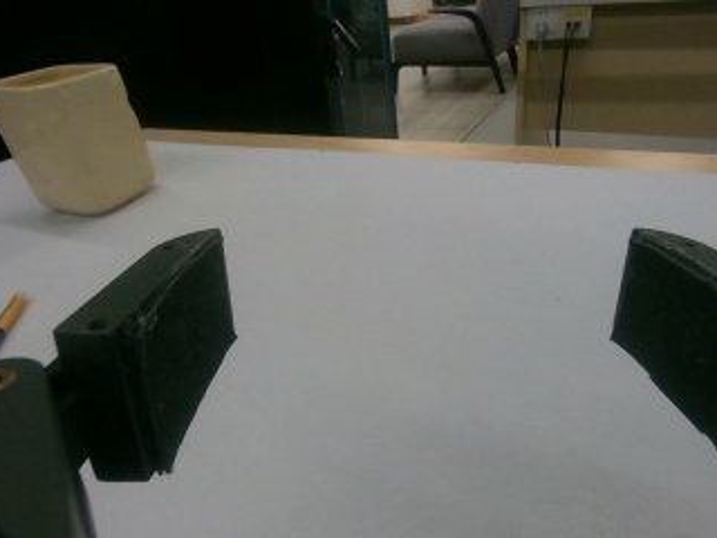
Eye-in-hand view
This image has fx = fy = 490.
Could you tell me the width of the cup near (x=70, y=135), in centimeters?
I'd say 10.6 cm.
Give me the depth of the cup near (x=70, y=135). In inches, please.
Somewhere near 15.1 in.
